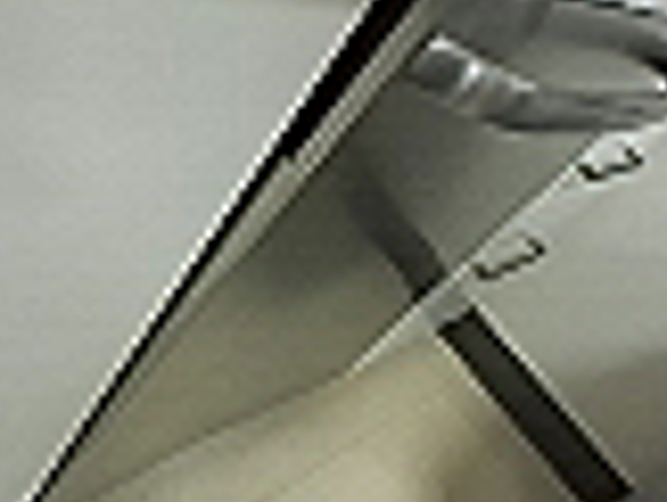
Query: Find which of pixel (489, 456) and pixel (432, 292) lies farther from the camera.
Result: Pixel (489, 456).
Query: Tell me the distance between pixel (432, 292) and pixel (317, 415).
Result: 33.6 centimetres.
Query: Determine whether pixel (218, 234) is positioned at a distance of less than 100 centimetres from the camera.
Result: Yes.
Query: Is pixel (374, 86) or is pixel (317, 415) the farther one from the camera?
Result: Pixel (317, 415).
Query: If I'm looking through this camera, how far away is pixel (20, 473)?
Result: 65.0 centimetres.
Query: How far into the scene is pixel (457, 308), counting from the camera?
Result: 150.6 centimetres.
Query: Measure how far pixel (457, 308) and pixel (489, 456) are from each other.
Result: 30.8 centimetres.
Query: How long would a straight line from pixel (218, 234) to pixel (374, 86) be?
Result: 15.1 centimetres.
